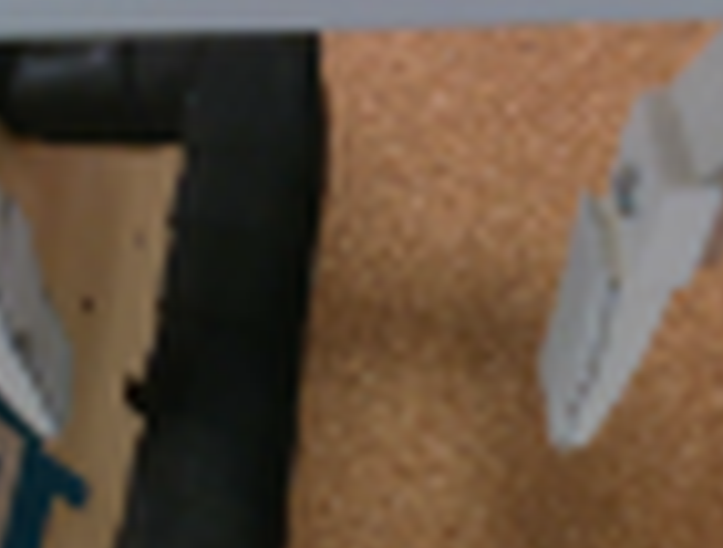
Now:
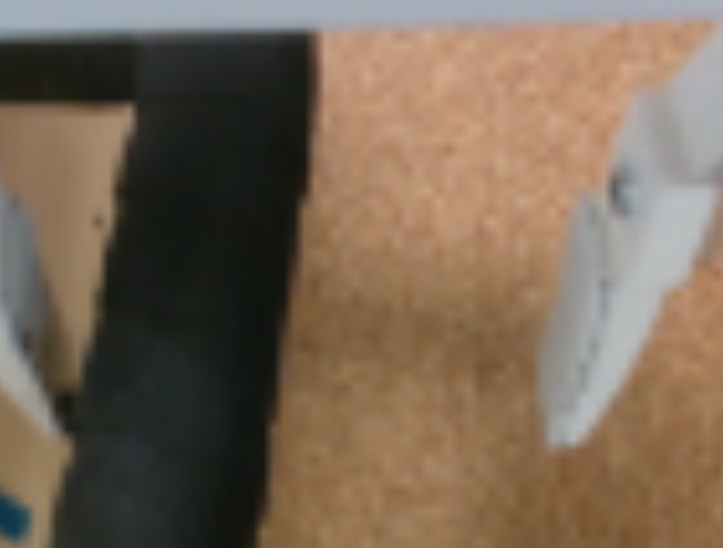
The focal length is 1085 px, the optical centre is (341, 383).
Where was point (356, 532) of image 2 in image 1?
[366, 504]
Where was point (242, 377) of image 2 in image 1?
[273, 364]
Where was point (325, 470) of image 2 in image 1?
[338, 451]
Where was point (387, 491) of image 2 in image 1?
[393, 468]
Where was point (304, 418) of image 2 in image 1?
[319, 406]
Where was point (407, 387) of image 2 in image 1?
[410, 377]
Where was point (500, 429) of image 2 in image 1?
[492, 412]
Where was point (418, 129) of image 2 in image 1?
[417, 147]
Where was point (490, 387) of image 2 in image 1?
[483, 376]
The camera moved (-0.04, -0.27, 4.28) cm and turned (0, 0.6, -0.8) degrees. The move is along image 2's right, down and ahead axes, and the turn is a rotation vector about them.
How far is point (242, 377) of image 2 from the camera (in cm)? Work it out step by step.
Match in image 1: (273, 364)
Lens distortion: small
Without the rotation = (273, 364) rotated by (0, -0.6, 0.8) degrees = (262, 363)
Disparity in x = 262 − 242 = 20 px
Pixels from centre = 262 − 341 = -79 px
Depth = (focal length × move right − pixels from centre × move ahead) ÷ disparity = (1085 × (-0.04) − (-79) × 4.28) ÷ 20 = (-43.4 − (-338.12)) ÷ 20 = 294.72 ÷ 20 = 14.7 cm
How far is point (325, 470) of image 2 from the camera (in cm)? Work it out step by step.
Match in image 1: (338, 451)
Lens distortion: small
Without the rotation = (338, 451) rotated by (0, -0.6, 0.8) degrees = (326, 451)
Disparity in y = 451 − 470 = -19 px
Pixels from centre = 451 − 383 = 68 px
Depth = (focal length × move down − pixels from centre × move ahead) ÷ disparity = (1085 × (-0.27) − 68 × 4.28) ÷ (-19) = (-292.95 − 291.04) ÷ (-19) = -583.99 ÷ (-19) = 30.7 cm
